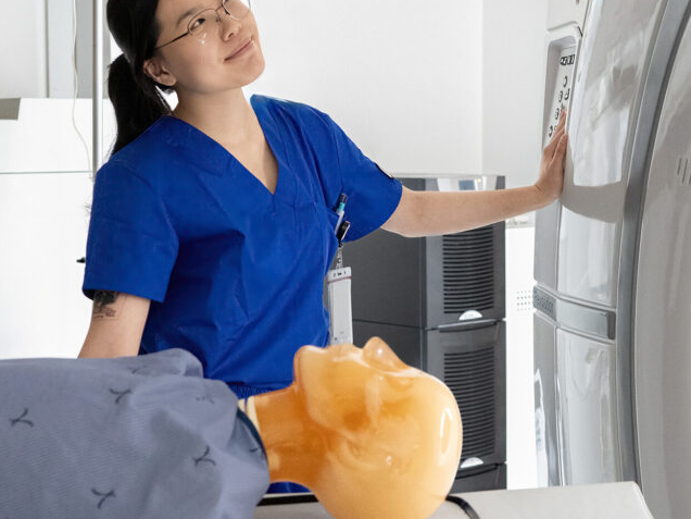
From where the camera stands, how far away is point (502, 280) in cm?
325

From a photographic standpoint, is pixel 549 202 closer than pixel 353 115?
Yes

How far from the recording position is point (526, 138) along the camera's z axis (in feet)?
14.2

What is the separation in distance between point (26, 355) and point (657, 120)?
1947mm

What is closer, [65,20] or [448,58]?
[65,20]

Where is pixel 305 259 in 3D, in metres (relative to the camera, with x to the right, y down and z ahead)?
(-0.05, 0.00, 1.55)

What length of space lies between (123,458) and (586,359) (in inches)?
37.7

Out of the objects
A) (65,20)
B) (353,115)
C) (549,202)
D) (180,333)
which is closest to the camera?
(180,333)

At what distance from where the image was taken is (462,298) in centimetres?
318

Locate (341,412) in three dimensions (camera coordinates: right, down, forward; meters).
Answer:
(0.00, 0.13, 0.97)

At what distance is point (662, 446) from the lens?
1509 millimetres

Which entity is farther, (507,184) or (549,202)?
(507,184)

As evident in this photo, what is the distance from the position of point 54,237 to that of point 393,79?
1881 mm

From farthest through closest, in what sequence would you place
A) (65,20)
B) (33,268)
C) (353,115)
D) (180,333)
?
(353,115) → (65,20) → (33,268) → (180,333)

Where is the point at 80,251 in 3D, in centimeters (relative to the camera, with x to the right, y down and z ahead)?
(-69, -2, 296)

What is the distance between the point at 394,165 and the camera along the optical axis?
4.45 metres

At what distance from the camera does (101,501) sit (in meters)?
0.88

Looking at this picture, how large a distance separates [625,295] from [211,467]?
0.83 m

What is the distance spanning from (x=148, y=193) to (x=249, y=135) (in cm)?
19

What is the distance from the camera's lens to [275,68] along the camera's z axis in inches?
165

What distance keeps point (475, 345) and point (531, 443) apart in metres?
0.47

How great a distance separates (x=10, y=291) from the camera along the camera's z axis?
9.35 feet

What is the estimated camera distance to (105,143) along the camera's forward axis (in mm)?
2906
